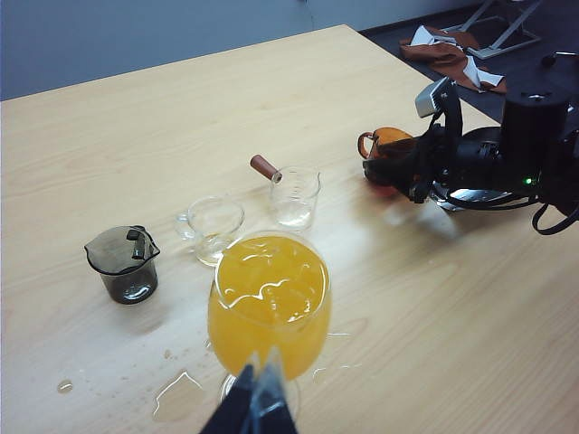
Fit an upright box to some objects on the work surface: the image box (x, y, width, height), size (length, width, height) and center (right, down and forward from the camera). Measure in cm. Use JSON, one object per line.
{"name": "black transparent pitcher", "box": [84, 225, 76, 79], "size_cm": [5.8, 5.8, 6.3], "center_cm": [-16.5, 4.9, 42.1]}
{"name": "clear glass cup", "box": [270, 166, 51, 65], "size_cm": [11.1, 6.2, 3.3], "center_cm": [0.8, -3.8, 54.2]}

